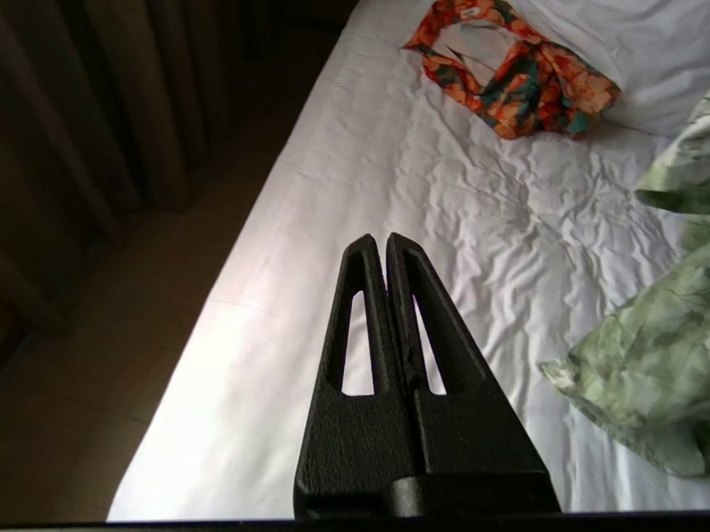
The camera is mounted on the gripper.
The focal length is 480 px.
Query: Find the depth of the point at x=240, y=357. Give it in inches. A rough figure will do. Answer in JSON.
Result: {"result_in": 26}
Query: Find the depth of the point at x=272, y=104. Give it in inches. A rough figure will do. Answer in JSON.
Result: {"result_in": 75}
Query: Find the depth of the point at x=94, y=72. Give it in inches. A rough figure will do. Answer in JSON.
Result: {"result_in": 46}
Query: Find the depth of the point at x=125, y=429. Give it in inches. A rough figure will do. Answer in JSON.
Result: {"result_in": 46}
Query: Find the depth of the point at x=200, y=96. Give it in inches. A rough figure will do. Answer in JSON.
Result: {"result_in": 62}
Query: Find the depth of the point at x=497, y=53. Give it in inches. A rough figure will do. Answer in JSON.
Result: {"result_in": 39}
